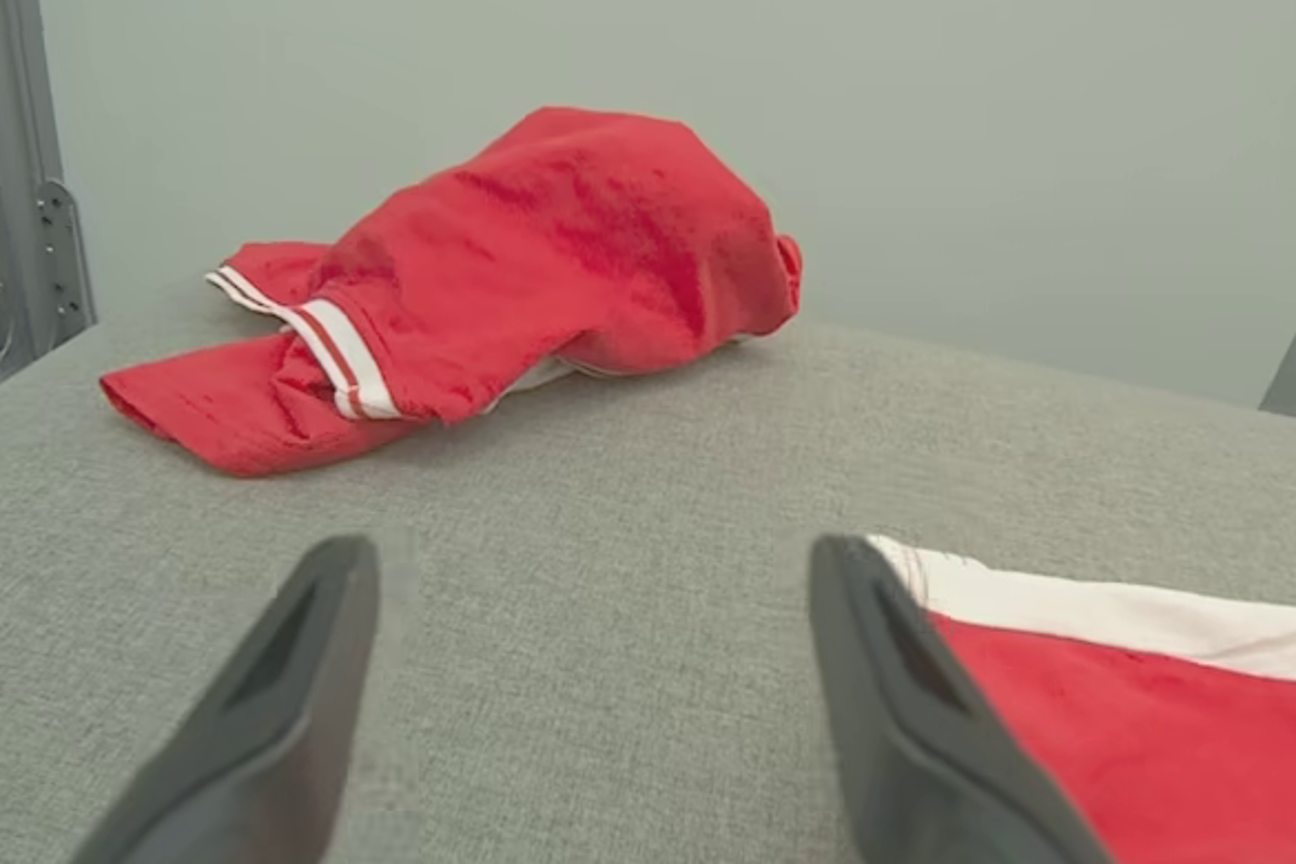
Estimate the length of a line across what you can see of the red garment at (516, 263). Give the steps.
True span ≈ 23.9 cm
Opposite edges: (103, 378), (756, 197)
Apparent span = √((756 − 103)² + (378 − 197)²) = 678 px
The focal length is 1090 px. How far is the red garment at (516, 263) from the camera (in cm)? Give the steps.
Distance = focal length × true span ÷ apparent span = 1090 × 23.9 ÷ 678 = 38.4 cm
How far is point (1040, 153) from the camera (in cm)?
71.4
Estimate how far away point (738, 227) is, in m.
0.396
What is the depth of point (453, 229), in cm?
38.4
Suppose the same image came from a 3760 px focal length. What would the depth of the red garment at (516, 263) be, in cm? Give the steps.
Distance = focal length × true span ÷ apparent span = 3760 × 23.9 ÷ 678 = 132.5 cm
